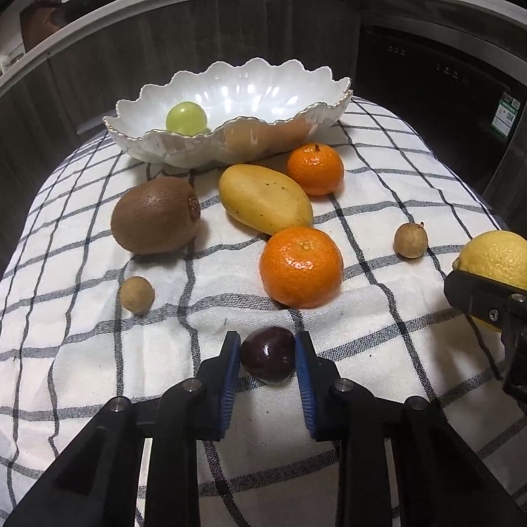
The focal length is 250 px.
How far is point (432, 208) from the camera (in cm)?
19.0
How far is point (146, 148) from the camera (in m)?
0.169
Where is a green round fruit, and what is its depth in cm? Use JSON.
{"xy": [187, 119], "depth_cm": 22.4}
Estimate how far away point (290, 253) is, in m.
0.126
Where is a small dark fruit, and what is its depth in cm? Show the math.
Position in the image: (268, 348)
Edge pixels: (267, 327), (267, 383)
Size in the image = 383 - 327 = 56 px
Physical size: about 2.7 cm
Depth = focal length * physical size / size in the image = 250 * 2.7 / 56 = 12.1 cm
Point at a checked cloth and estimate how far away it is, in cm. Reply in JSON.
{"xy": [61, 348], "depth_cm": 12.4}
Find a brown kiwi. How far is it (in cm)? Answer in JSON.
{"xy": [156, 216], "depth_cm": 13.9}
